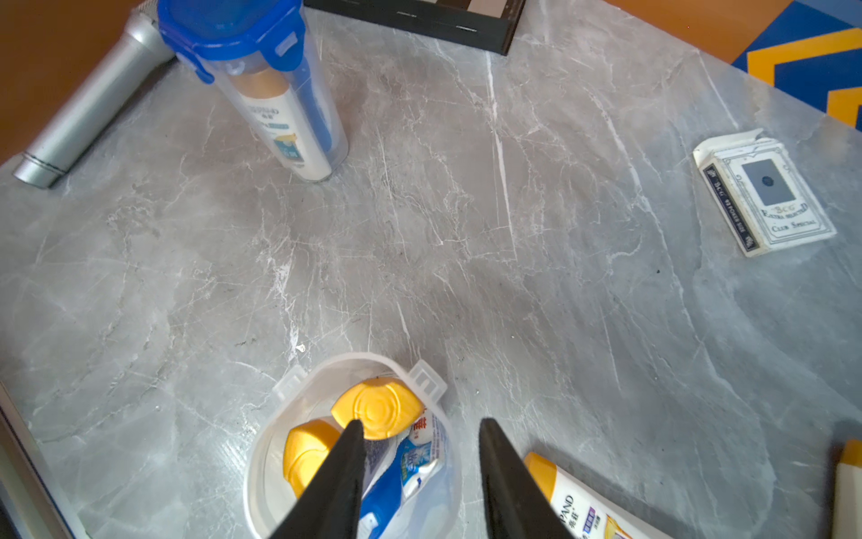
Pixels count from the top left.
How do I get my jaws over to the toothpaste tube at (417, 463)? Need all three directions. Left: 0.3 centimeters, down: 6.4 centimeters, forward: 3.1 centimeters
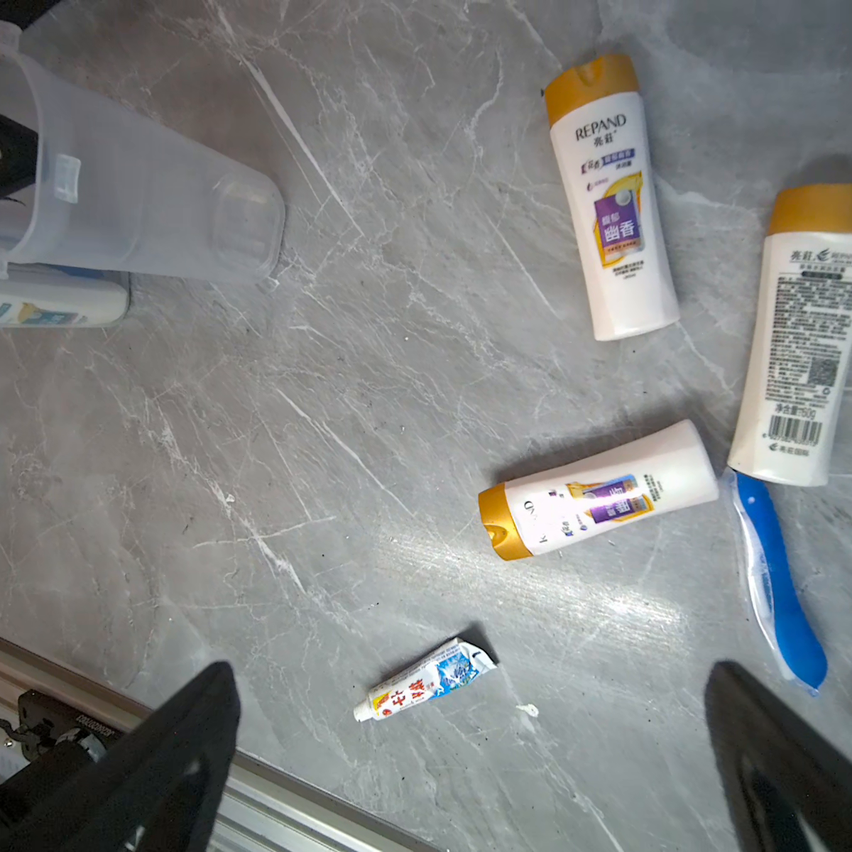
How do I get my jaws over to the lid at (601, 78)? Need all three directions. Right: 5.8 centimeters, up: 11.9 centimeters, forward: 19.9 centimeters
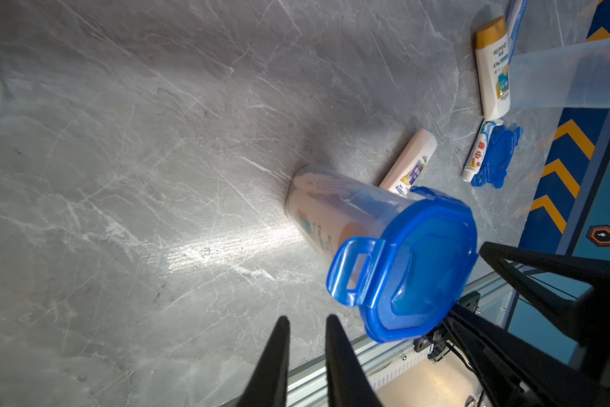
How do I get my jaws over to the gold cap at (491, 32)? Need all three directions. Right: 23.0 centimeters, up: 13.0 centimeters, forward: 28.3 centimeters
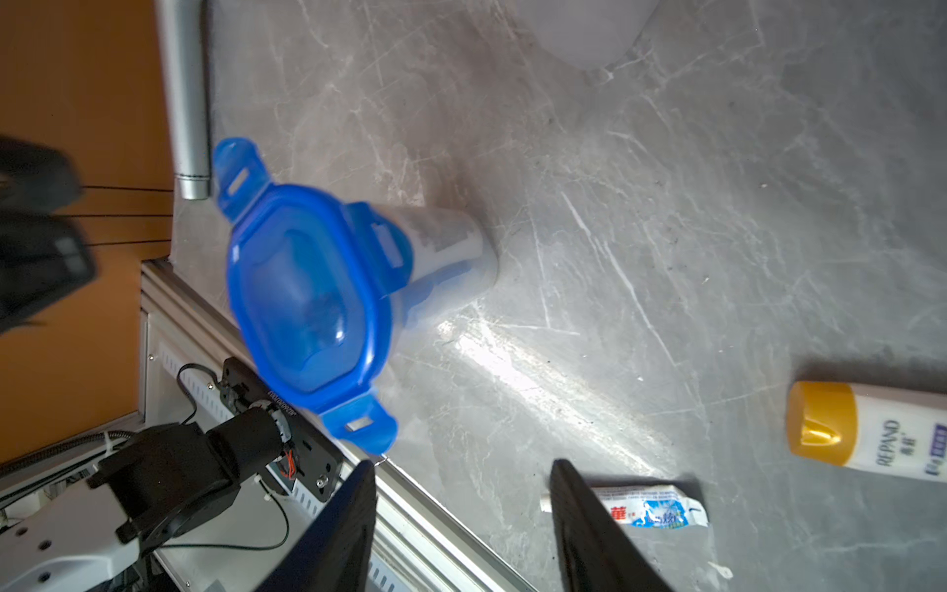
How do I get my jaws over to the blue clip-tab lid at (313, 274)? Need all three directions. Left: 5.6 centimeters, up: 3.7 centimeters, forward: 4.9 centimeters
